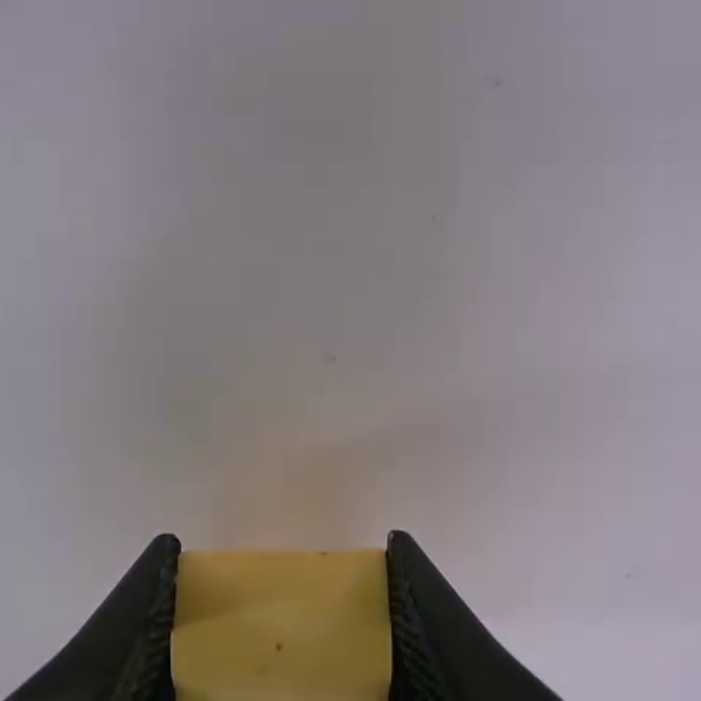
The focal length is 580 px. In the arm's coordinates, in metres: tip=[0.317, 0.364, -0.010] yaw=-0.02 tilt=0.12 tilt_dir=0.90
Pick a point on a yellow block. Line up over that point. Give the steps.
Yellow block: pixel (281, 628)
Going straight down, the gripper lands at: (286, 567)
Gap right in the image ≈ -0.001 m
Gap up in the image ≈ 0.002 m
Image right, in the arm's axes = (cos(yaw), sin(yaw)) = (cos(-0.02), sin(-0.02)) = (1.000, -0.020)
Image up, in the arm's axes = (-sin(yaw), cos(yaw)) = (0.020, 1.000)
Move = gap right × image right + gap up × image up = -0.001 × (1.000, -0.020) + 0.002 × (0.020, 1.000) = (-0.001, 0.002) m
Target = tip + move = (0.317, 0.364) + (-0.001, 0.002) = (0.316, 0.366) m
Length of the move = √((-0.001)² + 0.002²) = 0.002 m
Already lined up (within 0.02 m)? 0.002 < 0.02, so yes
